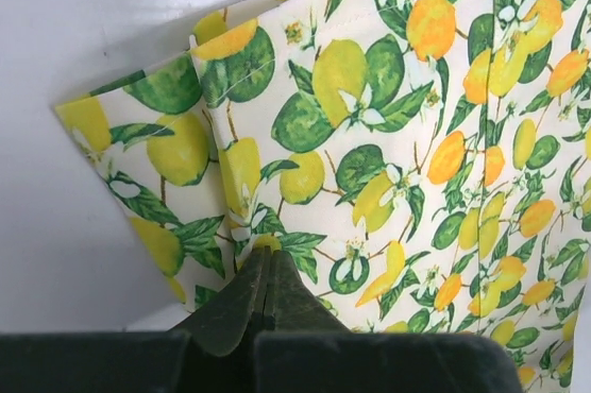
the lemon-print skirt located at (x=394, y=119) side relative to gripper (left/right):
Right.
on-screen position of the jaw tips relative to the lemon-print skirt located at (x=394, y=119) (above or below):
Below.
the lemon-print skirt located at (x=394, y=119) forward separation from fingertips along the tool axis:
4.1 centimetres.
